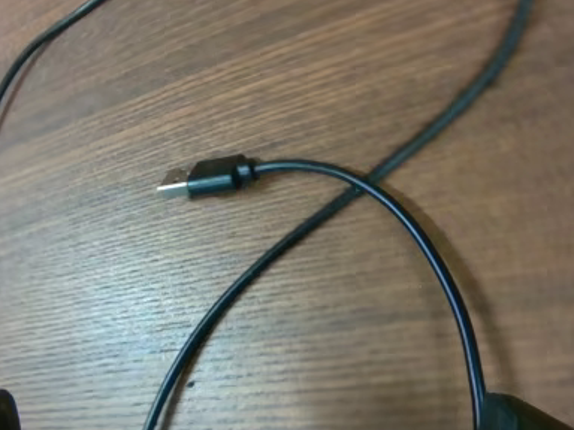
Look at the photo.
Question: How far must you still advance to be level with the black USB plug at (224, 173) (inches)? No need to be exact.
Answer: Counting only the direction the gripper points, the black USB plug at (224, 173) is ahead of the jaw tips by 3 inches.

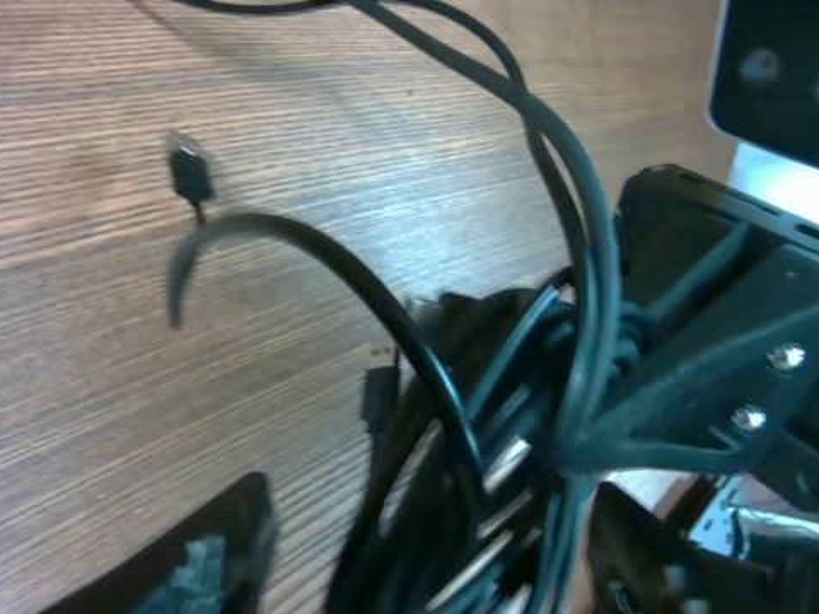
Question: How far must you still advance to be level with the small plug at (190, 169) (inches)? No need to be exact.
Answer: Counting only the direction the gripper points, the small plug at (190, 169) is ahead of the jaw tips by 6 inches.

